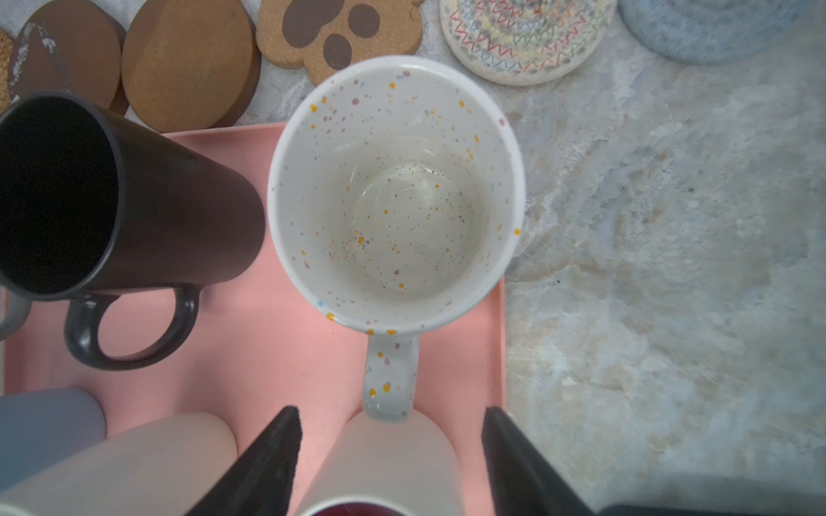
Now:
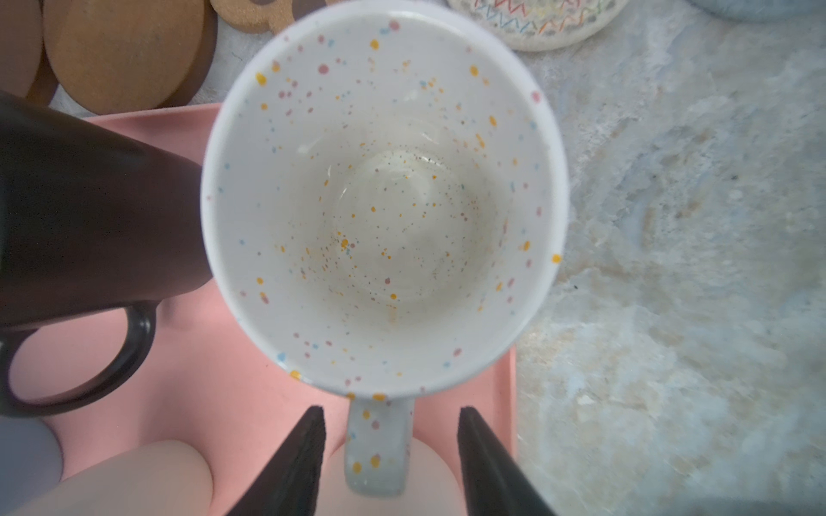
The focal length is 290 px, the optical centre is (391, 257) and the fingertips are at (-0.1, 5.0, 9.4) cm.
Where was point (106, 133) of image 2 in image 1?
[173, 144]
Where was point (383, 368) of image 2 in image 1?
[393, 316]
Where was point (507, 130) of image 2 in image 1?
[486, 145]
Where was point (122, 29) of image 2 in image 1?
[186, 65]
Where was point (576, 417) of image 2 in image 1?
[561, 397]
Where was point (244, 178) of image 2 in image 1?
[295, 177]
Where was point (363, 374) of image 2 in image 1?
[379, 319]
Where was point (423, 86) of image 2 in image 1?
[427, 113]
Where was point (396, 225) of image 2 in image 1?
[405, 225]
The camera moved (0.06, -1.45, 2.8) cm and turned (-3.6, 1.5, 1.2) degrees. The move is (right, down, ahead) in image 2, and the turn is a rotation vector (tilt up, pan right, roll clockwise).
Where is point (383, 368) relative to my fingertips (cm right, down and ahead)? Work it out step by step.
Same point in image 1: (393, 316)
Lens distortion: small
With the camera's turn undone = (393, 316) rotated by (3.6, -1.5, -1.2) degrees = (386, 297)
Shift in y = 297 − 368 = -71 px
Pixels from centre = 297 − 257 = 40 px
Depth = (focal length × move down − pixels from centre × move ahead) / shift = (290 × (-1.45) − 40 × 2.8) / (-71) = (-420.5 − 112) / (-71) = -532.5 / (-71) = 7.5 cm
Right of the camera ≈ -0.2 cm
Down from the camera ≈ 2.7 cm
Offset = (right, down, depth) − fingertips = (-0.2, 2.7, 7.5) − (-0.1, 5.0, 9.4) = (-0.1, -2.3, -1.9) cm
Between the fingers? no
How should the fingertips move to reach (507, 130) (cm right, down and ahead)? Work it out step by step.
Same point in image 1: (486, 145)
Lens distortion: small
With the camera's turn undone = (486, 145) rotated by (3.6, -1.5, -1.2) degrees = (478, 123)
Shift in x = 478 − 507 = -29 px
Pixels from centre = 478 − 391 = 87 px
Depth = (focal length × move right − pixels from centre × move ahead) / shift = (290 × 0.06 − 87 × 2.8) / (-29) = (17.4 − 243.6) / (-29) = -226.2 / (-29) = 7.8 cm
Right of the camera ≈ 3.2 cm
Down from the camera ≈ -3.2 cm
Offset = (right, down, depth) − fingertips = (3.2, -3.2, 7.8) − (-0.1, 5.0, 9.4) = (3.3, -8.2, -1.6) cm
Between the fingers? no
